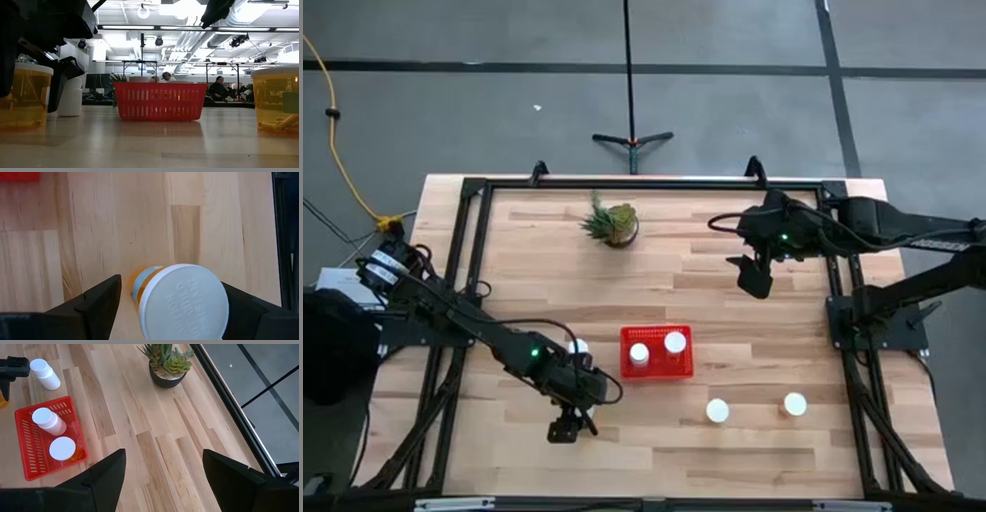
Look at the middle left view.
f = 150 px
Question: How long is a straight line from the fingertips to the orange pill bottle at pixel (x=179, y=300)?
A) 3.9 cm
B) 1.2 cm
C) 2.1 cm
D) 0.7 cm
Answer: A)

